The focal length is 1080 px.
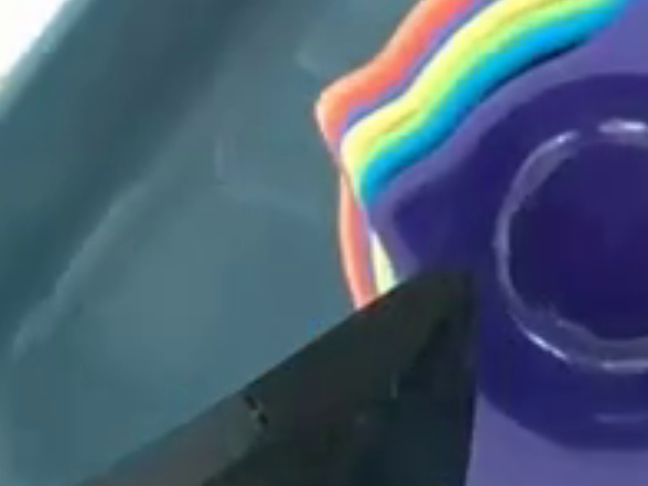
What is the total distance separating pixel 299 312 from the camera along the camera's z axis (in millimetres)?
219

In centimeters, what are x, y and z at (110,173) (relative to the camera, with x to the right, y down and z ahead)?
(-3.8, -1.4, 21.7)

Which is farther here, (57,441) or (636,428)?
(57,441)

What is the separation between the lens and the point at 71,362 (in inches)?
9.10

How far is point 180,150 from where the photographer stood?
0.22 metres

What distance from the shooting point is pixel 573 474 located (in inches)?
5.01

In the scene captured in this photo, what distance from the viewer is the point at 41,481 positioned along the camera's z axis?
0.23 metres

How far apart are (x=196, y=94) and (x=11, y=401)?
71mm

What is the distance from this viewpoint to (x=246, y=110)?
21.3cm

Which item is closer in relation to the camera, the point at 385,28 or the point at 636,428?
the point at 636,428

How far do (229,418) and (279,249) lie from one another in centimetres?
14.2

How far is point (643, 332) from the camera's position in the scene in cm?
12.5

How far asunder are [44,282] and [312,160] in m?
0.06

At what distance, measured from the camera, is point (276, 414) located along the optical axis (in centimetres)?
7.6

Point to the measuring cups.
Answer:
[619,219]

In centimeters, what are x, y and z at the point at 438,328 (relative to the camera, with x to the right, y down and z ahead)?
(0.9, 0.7, 8.9)

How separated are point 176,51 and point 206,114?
14mm
